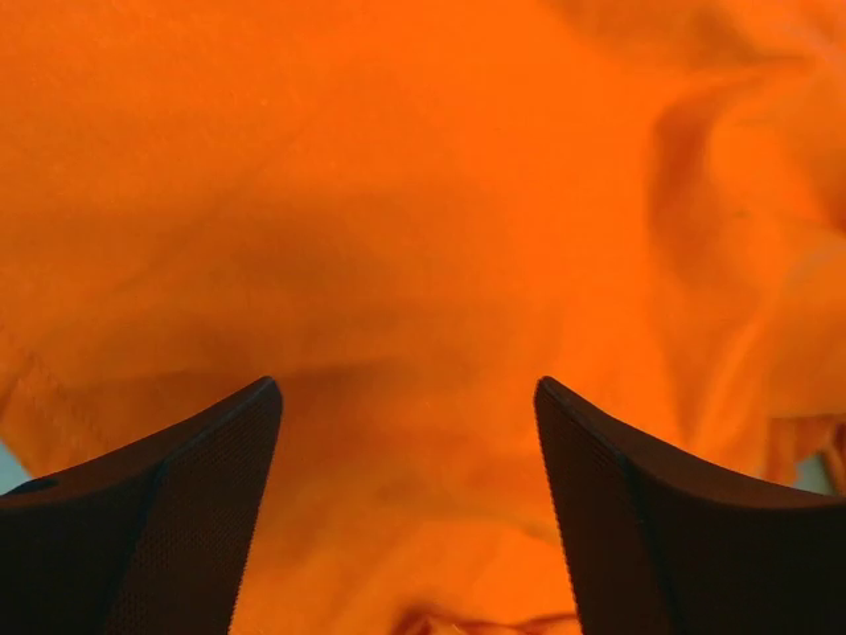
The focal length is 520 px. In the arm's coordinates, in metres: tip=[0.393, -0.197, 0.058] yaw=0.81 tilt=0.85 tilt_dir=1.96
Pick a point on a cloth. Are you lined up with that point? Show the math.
Cloth: at (406, 211)
Spot straight below the gripper: (361, 364)
Error right in the image ≈ 0.018 m
Error up in the image ≈ 0.054 m
Image right, in the arm's axes = (cos(yaw), sin(yaw)) = (cos(0.81), sin(0.81)) = (0.689, 0.724)
Image up, in the arm's axes = (-sin(yaw), cos(yaw)) = (-0.724, 0.689)
Move = error right × image right + error up × image up = 0.018 × (0.689, 0.724) + 0.054 × (-0.724, 0.689) = (-0.027, 0.050) m
New position = tip + move = (0.393, -0.197) + (-0.027, 0.050) = (0.366, -0.147) m
Distance to move = √((-0.027)² + 0.050²) = 0.057 m
Lined up (within 0.02 m)? 0.057 ≥ 0.02, so no
